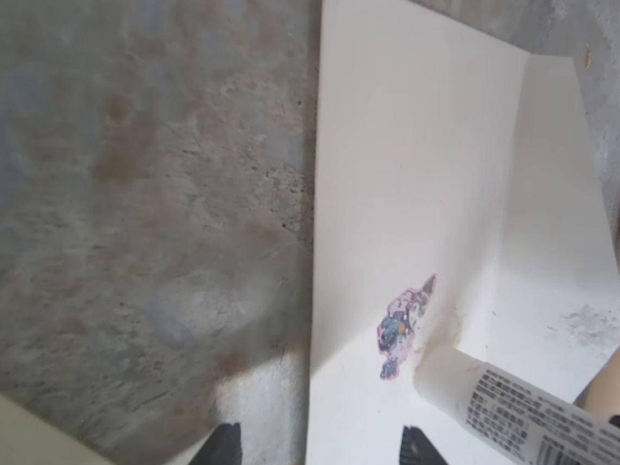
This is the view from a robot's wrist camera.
my fingertips and the small purple sticker at pixel (395, 332), less than 9.3 centimetres apart? Answer yes or no.
Answer: yes
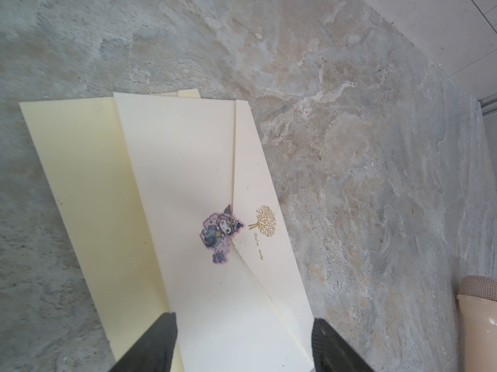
my fingertips and the cream envelope at pixel (239, 302), less than 4 centimetres apart? Answer yes or no.
Answer: no
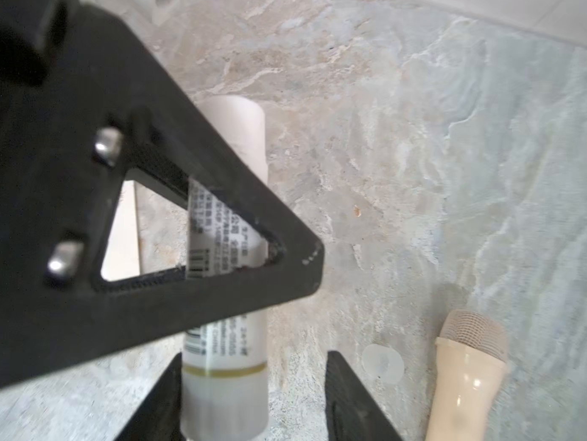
my fingertips and the peach plastic microphone at pixel (472, 340), less than 60 centimetres apart? Answer yes or no.
Answer: yes
